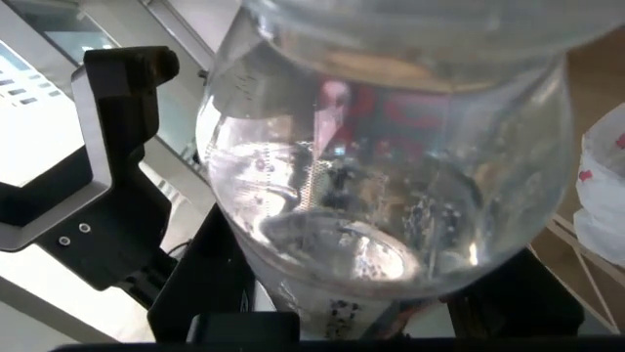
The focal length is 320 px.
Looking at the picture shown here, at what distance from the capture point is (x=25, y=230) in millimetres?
199

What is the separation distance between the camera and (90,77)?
166mm

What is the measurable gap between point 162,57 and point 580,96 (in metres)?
0.85

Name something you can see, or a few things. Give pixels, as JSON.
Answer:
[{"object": "clear bottle", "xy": [392, 176]}]

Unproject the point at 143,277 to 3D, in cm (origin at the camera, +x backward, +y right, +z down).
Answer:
(-23.5, -12.5, 7.5)

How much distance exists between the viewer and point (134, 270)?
0.23m

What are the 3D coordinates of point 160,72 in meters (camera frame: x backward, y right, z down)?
(-0.198, -0.094, -0.064)

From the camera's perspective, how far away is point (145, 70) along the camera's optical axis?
17.9 cm

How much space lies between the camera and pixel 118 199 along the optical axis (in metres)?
0.21

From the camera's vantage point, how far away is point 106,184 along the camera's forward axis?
0.640 ft

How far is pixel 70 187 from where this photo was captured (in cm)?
20.5

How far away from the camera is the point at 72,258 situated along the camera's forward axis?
21.4 centimetres
